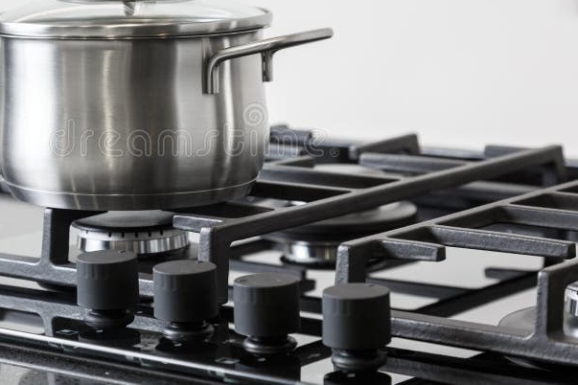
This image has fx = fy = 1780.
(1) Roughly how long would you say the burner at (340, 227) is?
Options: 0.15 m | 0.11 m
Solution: 0.11 m
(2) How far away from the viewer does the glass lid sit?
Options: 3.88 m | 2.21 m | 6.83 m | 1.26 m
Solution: 1.26 m
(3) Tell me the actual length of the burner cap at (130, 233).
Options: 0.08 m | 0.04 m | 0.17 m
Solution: 0.08 m
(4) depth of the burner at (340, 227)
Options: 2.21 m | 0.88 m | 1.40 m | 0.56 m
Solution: 1.40 m
